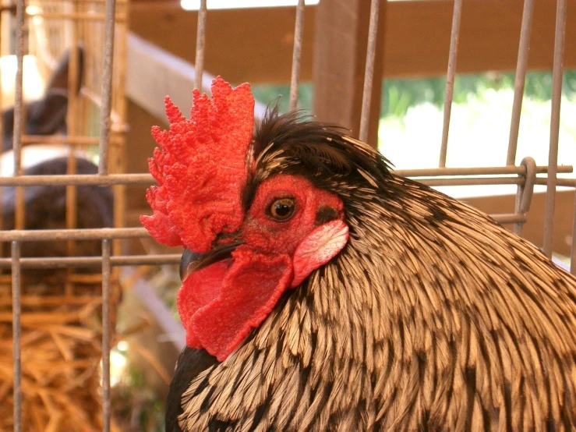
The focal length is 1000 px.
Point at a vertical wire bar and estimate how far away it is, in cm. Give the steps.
Position in the image: (16, 332)
Edges: (15, 242), (18, 430)
Size in the image = √((18 − 15)² + (430 − 242)²) = 188 px
Physical size ≈ 7.9 cm
Distance from the camera = focal length × physical size / size in the image = 1000 × 7.9 / 188 = 42.0 cm
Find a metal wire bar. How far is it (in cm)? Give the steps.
Position in the image: (105, 333)
Edges: (105, 239), (105, 431)
Size in the image = 431 − 239 = 192 px
Physical size ≈ 8.1 cm
Distance from the camera = focal length × physical size / size in the image = 1000 × 8.1 / 192 = 42.2 cm
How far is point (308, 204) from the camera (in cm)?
36.5
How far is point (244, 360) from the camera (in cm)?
37.4
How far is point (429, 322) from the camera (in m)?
0.361
